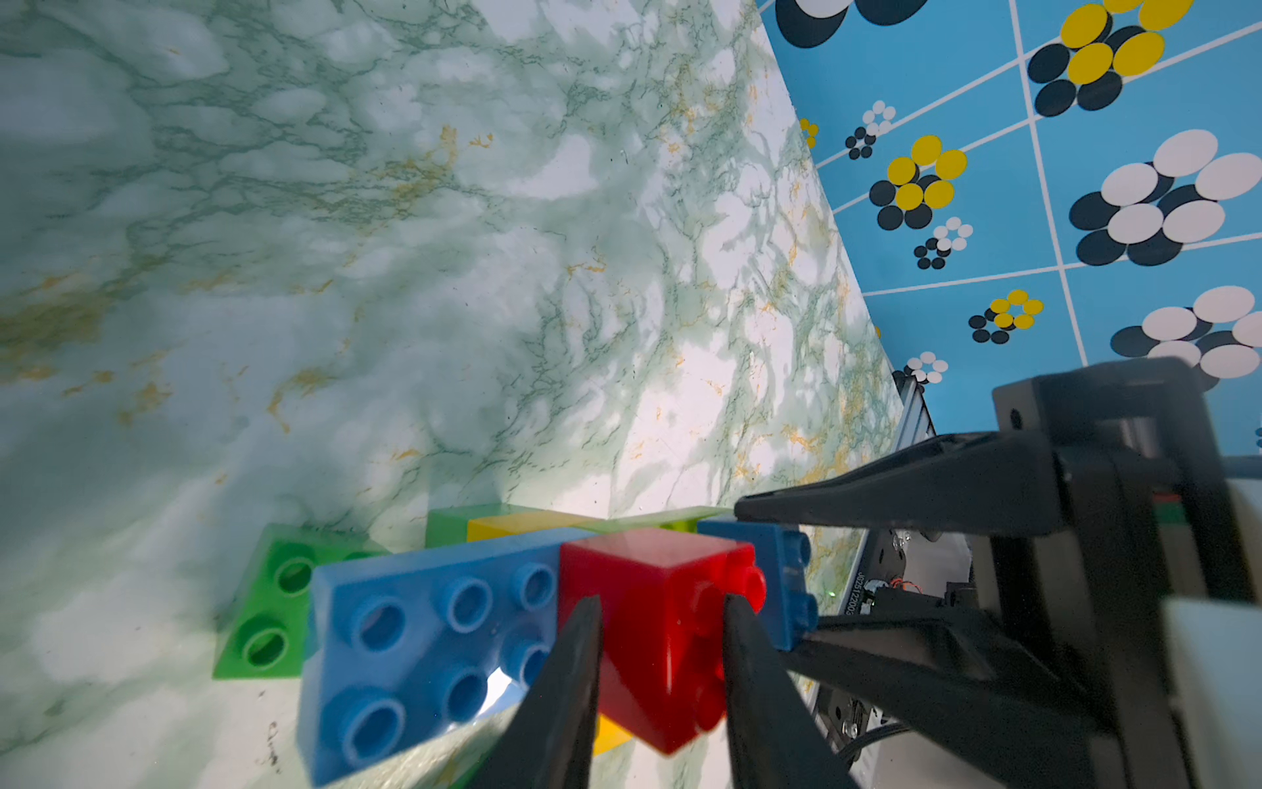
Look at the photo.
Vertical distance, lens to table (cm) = 19.9
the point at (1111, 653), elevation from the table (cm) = 18.9
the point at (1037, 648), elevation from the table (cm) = 17.1
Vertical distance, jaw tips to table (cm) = 12.3
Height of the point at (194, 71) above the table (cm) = 0.0
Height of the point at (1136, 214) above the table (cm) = 22.2
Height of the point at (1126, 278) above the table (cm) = 20.9
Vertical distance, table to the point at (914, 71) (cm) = 9.1
